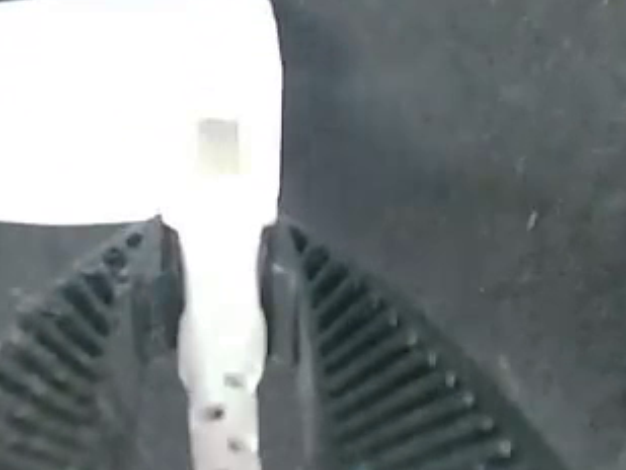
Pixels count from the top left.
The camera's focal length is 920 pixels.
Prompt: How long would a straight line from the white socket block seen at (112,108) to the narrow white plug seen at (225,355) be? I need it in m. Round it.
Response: They're about 0.04 m apart.

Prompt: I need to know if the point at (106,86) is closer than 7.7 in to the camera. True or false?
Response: True.

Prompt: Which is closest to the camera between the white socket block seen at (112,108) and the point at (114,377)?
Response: It looks like the point at (114,377) is nearer.

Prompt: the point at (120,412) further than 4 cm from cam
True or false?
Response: True.

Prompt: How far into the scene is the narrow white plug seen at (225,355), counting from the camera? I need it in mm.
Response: The camera is 124 mm from the narrow white plug seen at (225,355).

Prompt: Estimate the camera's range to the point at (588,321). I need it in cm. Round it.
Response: It's 17 cm away.

